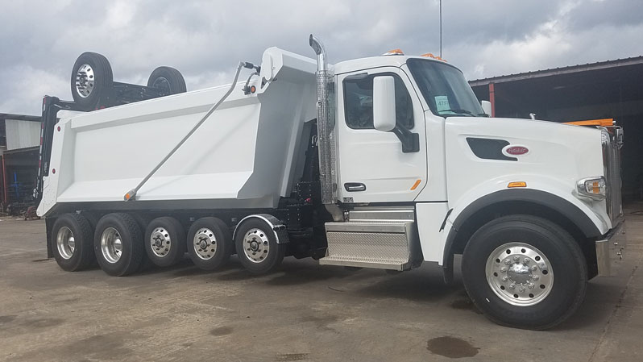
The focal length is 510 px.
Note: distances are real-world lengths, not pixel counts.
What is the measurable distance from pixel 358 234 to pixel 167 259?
3.43m

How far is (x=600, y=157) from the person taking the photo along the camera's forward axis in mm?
4551

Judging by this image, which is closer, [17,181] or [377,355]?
[377,355]

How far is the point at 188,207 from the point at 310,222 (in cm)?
211

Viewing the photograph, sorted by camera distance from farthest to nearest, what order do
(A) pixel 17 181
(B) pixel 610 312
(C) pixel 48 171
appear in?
(A) pixel 17 181 → (C) pixel 48 171 → (B) pixel 610 312

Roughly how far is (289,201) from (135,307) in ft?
7.62

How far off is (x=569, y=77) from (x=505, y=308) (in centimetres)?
1291

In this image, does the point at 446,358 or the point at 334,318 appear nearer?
the point at 446,358

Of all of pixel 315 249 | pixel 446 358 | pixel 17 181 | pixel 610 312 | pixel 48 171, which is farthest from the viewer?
pixel 17 181

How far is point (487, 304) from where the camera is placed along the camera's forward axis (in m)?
4.79

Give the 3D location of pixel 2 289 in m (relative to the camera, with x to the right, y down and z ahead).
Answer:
(-4.69, 1.60, 7.53)

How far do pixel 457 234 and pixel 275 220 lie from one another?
99.7 inches

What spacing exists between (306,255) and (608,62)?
36.9 ft

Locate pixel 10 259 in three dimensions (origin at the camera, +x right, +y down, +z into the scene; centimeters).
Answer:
(-663, 167, 1091)

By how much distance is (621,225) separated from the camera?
209 inches

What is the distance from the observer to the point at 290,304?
5945 mm

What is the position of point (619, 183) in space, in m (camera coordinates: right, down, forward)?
(3.25, 0.03, 5.58)

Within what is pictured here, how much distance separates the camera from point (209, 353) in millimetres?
4324

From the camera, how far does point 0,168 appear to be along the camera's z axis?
106 ft

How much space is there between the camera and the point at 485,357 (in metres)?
4.02

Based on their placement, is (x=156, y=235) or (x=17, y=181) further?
(x=17, y=181)

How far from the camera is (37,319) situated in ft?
18.7

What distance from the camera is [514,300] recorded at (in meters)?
4.70
